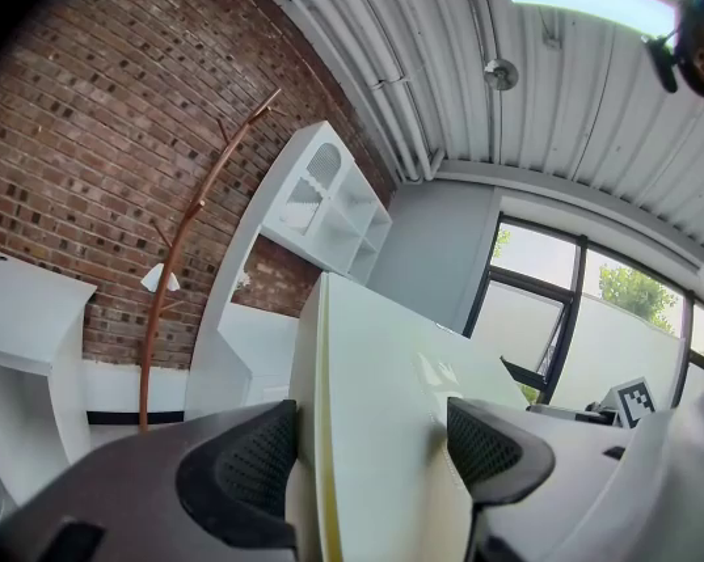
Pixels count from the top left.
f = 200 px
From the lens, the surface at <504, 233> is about 5.7 feet away.
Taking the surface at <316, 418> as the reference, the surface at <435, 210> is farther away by 5.9 feet.
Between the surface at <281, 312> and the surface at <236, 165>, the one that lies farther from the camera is the surface at <281, 312>.
